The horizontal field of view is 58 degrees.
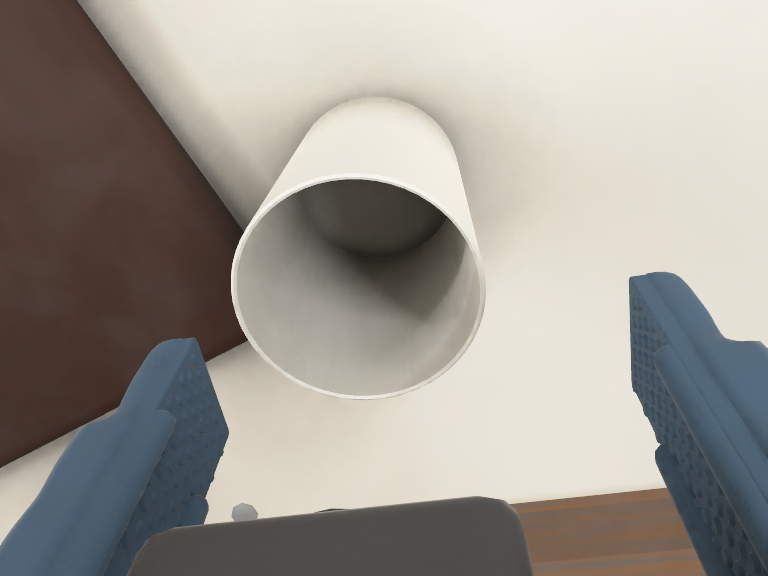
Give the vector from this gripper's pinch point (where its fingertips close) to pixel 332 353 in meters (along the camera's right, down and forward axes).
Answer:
(-0.023, 0.004, 0.059)

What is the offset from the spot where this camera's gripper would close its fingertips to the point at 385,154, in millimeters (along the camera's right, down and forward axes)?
(-6, -52, 30)

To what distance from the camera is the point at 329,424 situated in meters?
0.331

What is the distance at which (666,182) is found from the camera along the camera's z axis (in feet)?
0.886

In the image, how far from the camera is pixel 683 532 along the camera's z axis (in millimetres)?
1357

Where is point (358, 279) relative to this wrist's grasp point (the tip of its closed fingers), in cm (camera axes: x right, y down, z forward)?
(-1.6, -1.9, 10.5)

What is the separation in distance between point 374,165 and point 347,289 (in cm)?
8.4

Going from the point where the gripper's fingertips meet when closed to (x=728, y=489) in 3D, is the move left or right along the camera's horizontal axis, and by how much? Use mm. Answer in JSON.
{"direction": "right", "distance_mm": 39}

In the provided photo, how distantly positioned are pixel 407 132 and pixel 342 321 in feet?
0.216

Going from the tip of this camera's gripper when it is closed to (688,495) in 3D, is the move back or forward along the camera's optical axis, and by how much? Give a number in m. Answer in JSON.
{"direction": "back", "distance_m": 0.038}

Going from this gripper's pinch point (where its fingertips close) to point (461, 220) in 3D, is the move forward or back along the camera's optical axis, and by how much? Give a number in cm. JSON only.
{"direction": "forward", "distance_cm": 2.0}

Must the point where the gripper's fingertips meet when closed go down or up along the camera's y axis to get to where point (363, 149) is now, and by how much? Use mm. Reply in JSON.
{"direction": "up", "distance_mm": 54}

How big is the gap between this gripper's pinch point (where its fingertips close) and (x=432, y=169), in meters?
0.062

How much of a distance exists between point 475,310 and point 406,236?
0.298ft

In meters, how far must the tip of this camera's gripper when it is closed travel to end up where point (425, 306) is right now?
0.076

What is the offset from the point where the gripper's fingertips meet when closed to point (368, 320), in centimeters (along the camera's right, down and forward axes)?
(-1.2, -0.5, 8.0)

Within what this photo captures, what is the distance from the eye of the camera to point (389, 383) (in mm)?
203

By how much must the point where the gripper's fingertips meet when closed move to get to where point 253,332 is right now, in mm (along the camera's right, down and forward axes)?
(-43, -4, 37)

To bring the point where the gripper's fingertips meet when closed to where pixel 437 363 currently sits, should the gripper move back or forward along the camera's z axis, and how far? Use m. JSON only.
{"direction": "forward", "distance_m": 0.042}

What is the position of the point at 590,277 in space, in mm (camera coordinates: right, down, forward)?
(86, -4, 290)
